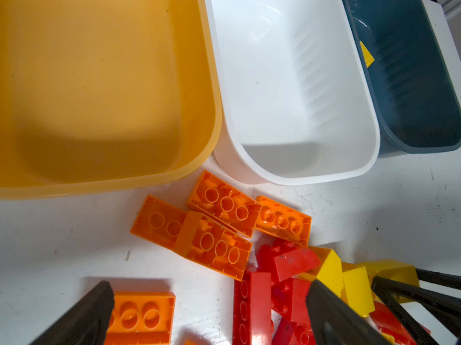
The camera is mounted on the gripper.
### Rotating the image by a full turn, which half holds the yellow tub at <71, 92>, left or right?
Left.

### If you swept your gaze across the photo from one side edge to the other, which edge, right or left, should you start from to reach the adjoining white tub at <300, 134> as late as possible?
Left.

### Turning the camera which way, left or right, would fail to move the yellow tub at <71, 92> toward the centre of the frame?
Right.

